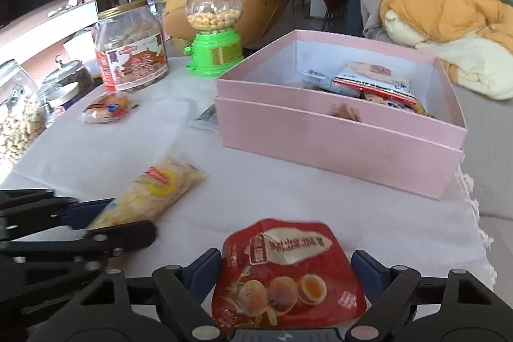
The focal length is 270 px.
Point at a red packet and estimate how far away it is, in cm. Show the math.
Pixel: (285, 271)
Edges: (218, 278), (352, 269)
Apparent size = √((352 - 218)² + (278 - 269)²) = 134 px
Actual size ≈ 6.2 cm
Depth = focal length × actual size / apparent size = 270 × 6.2 / 134 = 12.5 cm
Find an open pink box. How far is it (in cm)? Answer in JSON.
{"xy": [318, 141], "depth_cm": 20.5}
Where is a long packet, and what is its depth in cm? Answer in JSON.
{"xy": [156, 192], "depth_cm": 17.6}
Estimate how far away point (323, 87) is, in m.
0.294
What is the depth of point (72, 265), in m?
0.093
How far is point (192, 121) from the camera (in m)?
0.276
